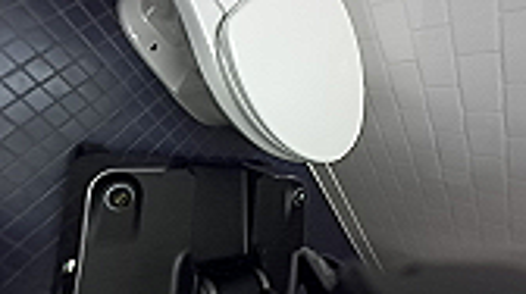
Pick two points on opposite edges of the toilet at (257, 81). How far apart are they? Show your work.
Physical size ≈ 56.5 cm
Opposite edges: (164, 81), (361, 81)
Size in the image = 361 - 164 = 197 px
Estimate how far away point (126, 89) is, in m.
0.813
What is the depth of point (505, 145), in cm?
69.5
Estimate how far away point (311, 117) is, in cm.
60.8
